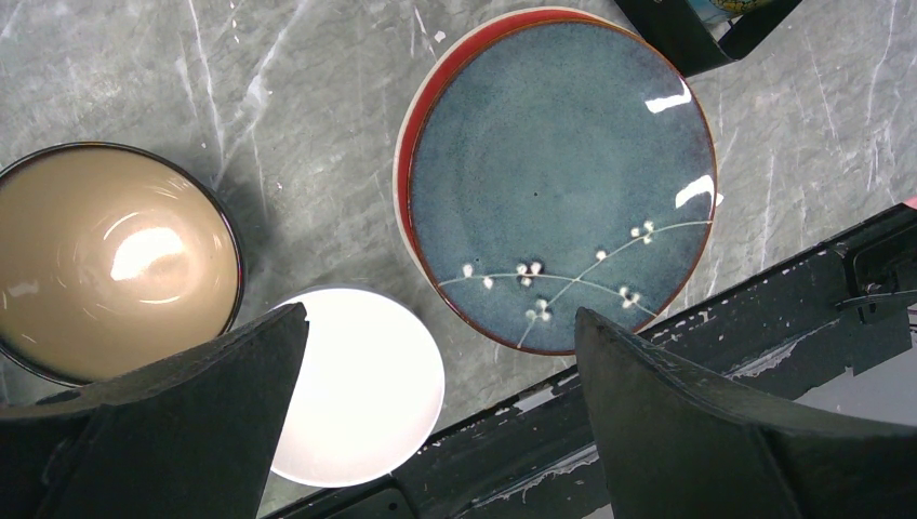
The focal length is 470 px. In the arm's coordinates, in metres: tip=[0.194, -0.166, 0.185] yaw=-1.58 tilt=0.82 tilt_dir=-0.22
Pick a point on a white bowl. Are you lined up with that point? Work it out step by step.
White bowl: pixel (371, 384)
Where the gripper would land if lowered straight down: (392, 264)
Gap right in the image ≈ -0.016 m
Gap up in the image ≈ -0.065 m
Image right, in the arm's axes = (cos(yaw), sin(yaw)) = (cos(-1.58), sin(-1.58)) = (-0.009, -1.000)
Image up, in the arm's axes = (-sin(yaw), cos(yaw)) = (1.000, -0.009)
Move = gap right * image right + gap up * image up = -0.016 * (-0.009, -1.000) + (-0.065) * (1.000, -0.009) = (-0.065, 0.017) m
New position = tip + move = (0.194, -0.166) + (-0.065, 0.017) = (0.129, -0.149) m
Length of the move = sqrt((-0.065)^2 + 0.017^2) = 0.067 m
Lined up (within 0.02 m)? 0.067 >= 0.02, so no
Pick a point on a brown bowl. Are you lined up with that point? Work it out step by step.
Brown bowl: pixel (122, 270)
Where the gripper would land if lowered straight down: (392, 264)
Gap right in the image ≈ -0.159 m
Gap up in the image ≈ -0.001 m
Image right, in the arm's axes = (cos(yaw), sin(yaw)) = (cos(-1.58), sin(-1.58)) = (-0.009, -1.000)
Image up, in the arm's axes = (-sin(yaw), cos(yaw)) = (1.000, -0.009)
Move = gap right * image right + gap up * image up = -0.159 * (-0.009, -1.000) + (-0.001) * (1.000, -0.009) = (0.000, 0.159) m
New position = tip + move = (0.194, -0.166) + (0.000, 0.159) = (0.194, -0.007) m
Length of the move = sqrt(0.000^2 + 0.159^2) = 0.159 m
Lined up (within 0.02 m)? 0.159 >= 0.02, so no
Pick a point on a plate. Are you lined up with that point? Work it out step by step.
Plate: pixel (555, 162)
Where the gripper would land if lowered straight down: (392, 264)
Gap right in the image ≈ 0.106 m
Gap up in the image ≈ 0.069 m
Image right, in the arm's axes = (cos(yaw), sin(yaw)) = (cos(-1.58), sin(-1.58)) = (-0.009, -1.000)
Image up, in the arm's axes = (-sin(yaw), cos(yaw)) = (1.000, -0.009)
Move = gap right * image right + gap up * image up = 0.106 * (-0.009, -1.000) + 0.069 * (1.000, -0.009) = (0.068, -0.107) m
New position = tip + move = (0.194, -0.166) + (0.068, -0.107) = (0.262, -0.273) m
Length of the move = sqrt(0.068^2 + (-0.107)^2) = 0.127 m
Lined up (within 0.02 m)? 0.127 >= 0.02, so no
